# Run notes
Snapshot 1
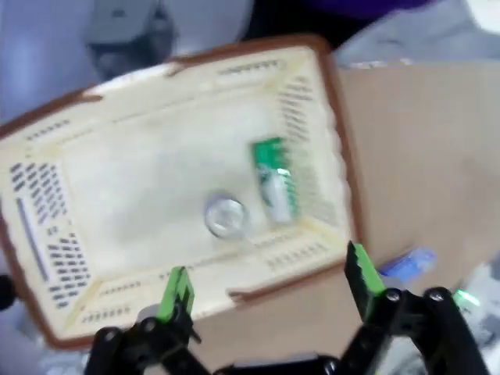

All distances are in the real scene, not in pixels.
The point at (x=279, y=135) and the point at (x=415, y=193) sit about 32.5 centimeters from each other.
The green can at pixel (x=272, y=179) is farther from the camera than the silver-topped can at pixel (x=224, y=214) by 8.9 centimeters.
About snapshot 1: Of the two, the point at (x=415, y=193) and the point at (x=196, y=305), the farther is the point at (x=415, y=193).
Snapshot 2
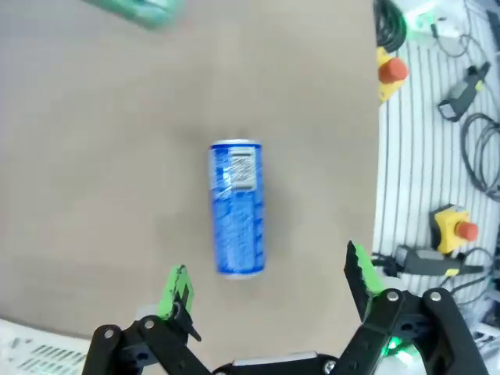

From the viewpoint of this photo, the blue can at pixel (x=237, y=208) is 25.9 centimeters away.
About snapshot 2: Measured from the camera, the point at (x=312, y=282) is 33.2 centimeters away.
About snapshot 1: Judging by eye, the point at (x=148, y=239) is 43.9 centimeters from the camera.
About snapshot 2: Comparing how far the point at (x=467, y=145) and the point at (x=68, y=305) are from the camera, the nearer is the point at (x=68, y=305).
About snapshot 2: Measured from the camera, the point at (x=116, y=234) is 29.4 centimeters away.
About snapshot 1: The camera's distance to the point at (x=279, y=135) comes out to 45.2 centimeters.
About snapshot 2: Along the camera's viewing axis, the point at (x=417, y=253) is 46.5 centimeters out.
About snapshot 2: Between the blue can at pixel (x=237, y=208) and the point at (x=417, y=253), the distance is 39.9 centimeters.
